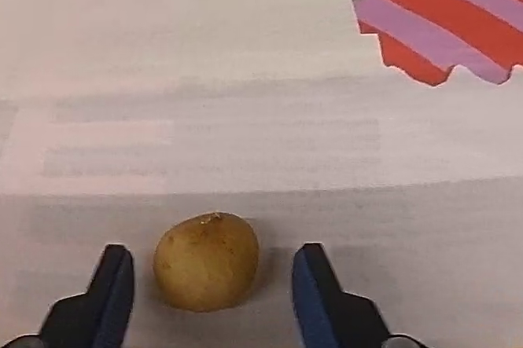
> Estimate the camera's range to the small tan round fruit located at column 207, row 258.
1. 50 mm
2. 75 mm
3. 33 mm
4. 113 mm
4
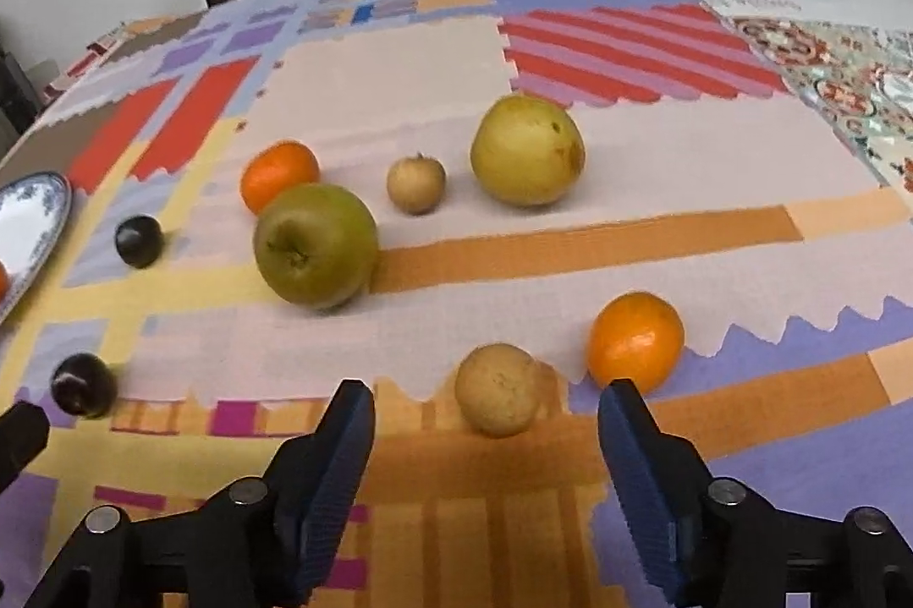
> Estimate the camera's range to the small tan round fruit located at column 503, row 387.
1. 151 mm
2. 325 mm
1
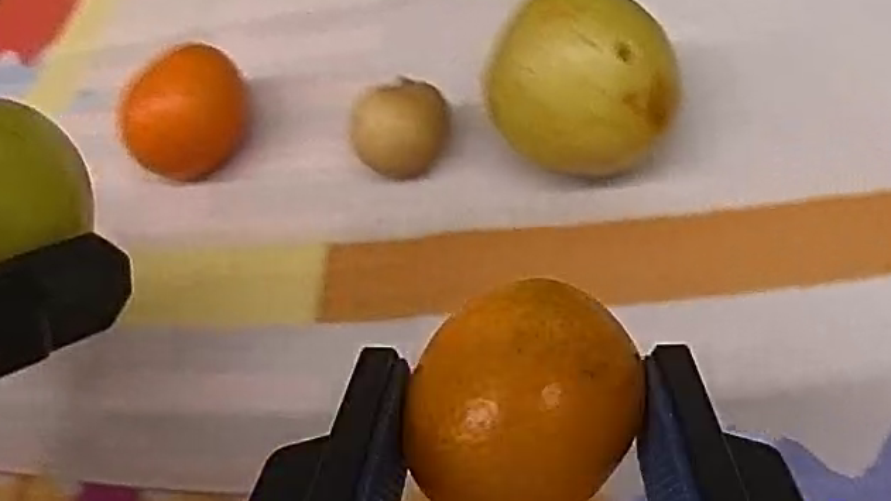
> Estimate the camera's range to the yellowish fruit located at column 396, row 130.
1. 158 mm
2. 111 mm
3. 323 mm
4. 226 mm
4
